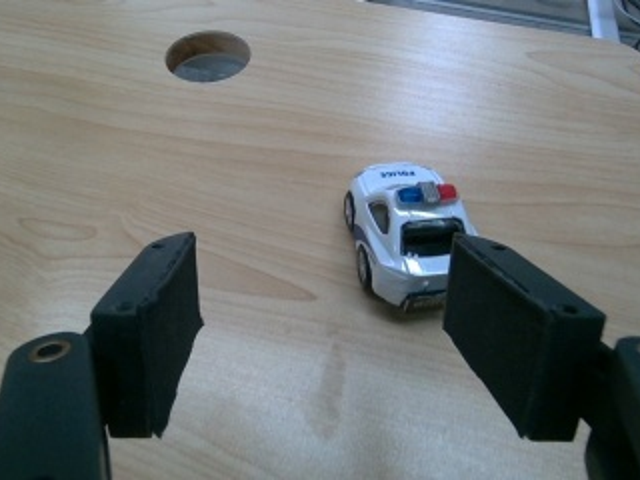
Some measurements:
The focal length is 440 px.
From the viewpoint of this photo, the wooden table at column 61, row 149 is 20.2 cm away.
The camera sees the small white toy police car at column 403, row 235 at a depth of 15.0 cm.
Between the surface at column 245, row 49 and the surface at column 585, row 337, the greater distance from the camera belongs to the surface at column 245, row 49.
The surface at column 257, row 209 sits 19.0 cm from the camera.
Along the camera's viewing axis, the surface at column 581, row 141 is 22.7 cm out.
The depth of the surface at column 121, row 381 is 6.8 cm.
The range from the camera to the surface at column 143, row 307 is 6.8 cm.
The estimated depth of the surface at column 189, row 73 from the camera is 24.9 cm.
